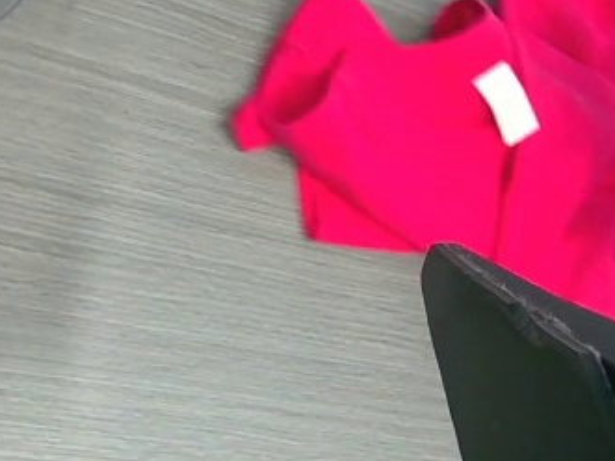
Input: How far away does pixel <290, 84> sit from the point where this was shot? Reply in plain English.
Output: Maybe 395 millimetres.
Input: Give me the depth of pixel <359, 129>. Reply in plain English.
Output: Roughly 390 millimetres.
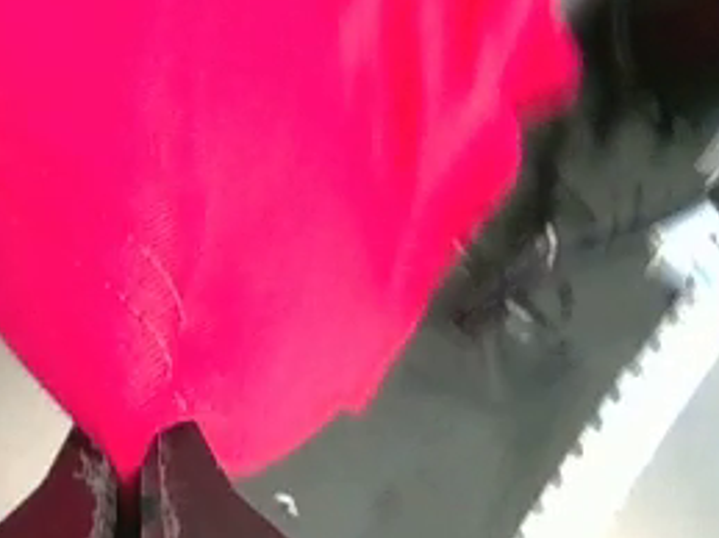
Input: How far away does pixel <401, 350> sit from the point where this was shot? Reply in plain English.
Output: Maybe 321 millimetres.
Input: Give me the depth of pixel <287, 348>. Reply in plain English.
Output: Roughly 254 millimetres.
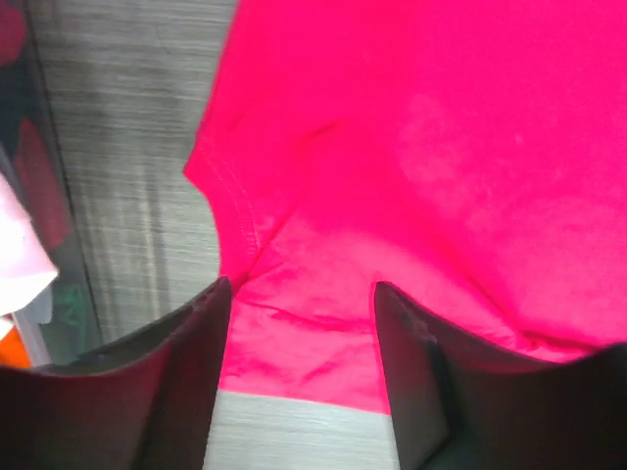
Input: How far away does pixel <119, 447> sit from the point where this was shot? Reply in plain English.
Output: Maybe 59 millimetres.
Input: Give me the depth of pixel <415, 307>. Reply in plain English.
Output: Roughly 113 millimetres.
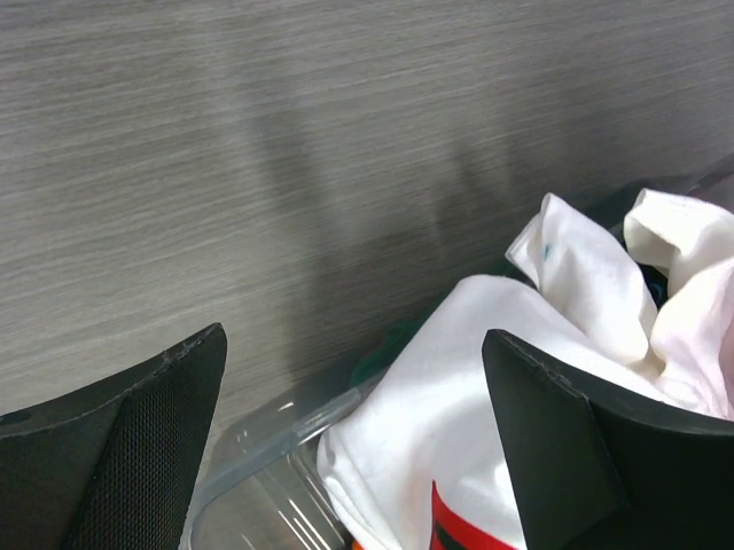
Input: How far away does pixel <447, 119> sit from the point where this was shot? Reply in plain English.
Output: Maybe 288 millimetres.
Input: Give me the depth of pixel <450, 361>. Reply in plain English.
Output: Roughly 190 millimetres.
